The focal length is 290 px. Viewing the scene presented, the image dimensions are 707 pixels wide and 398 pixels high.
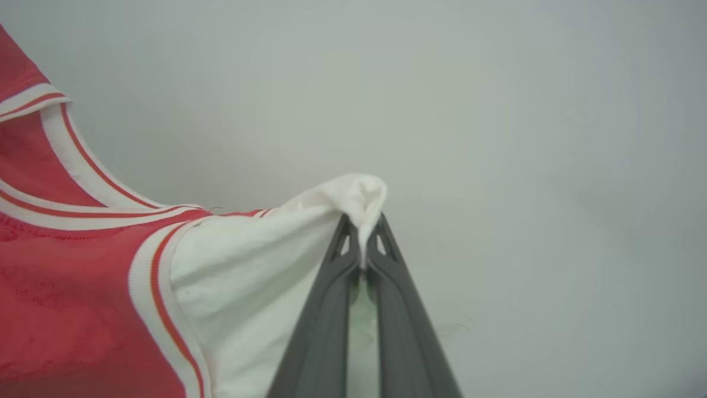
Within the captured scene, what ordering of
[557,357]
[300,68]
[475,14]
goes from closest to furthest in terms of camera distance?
[475,14], [300,68], [557,357]

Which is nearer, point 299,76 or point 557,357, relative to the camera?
point 299,76

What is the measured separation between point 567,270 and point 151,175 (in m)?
0.745

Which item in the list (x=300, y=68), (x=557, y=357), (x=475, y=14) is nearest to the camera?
(x=475, y=14)

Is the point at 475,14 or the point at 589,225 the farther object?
the point at 589,225

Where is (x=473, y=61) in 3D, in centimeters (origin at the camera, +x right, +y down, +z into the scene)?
(15.7, -18.0, 37.2)

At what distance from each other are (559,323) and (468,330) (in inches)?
6.75

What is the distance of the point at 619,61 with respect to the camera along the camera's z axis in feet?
1.104

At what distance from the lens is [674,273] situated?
1.504 feet

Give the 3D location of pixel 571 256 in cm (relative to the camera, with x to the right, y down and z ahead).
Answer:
(36.8, 9.7, 47.2)

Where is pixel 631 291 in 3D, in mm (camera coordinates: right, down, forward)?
(498, 166, 486)

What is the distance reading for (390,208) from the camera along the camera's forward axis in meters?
0.475

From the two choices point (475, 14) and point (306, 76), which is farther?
point (306, 76)

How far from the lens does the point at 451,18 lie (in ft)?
1.160

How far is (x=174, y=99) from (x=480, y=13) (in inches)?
17.69

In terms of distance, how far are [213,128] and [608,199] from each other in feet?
2.044

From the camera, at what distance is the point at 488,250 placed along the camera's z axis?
48.7 centimetres

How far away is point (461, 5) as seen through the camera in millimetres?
346

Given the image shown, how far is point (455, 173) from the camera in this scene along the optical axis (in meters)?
0.437

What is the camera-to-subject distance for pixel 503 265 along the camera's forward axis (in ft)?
1.626

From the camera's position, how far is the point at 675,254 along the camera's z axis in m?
0.443

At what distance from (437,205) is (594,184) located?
233 mm

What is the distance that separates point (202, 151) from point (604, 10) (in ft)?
1.917
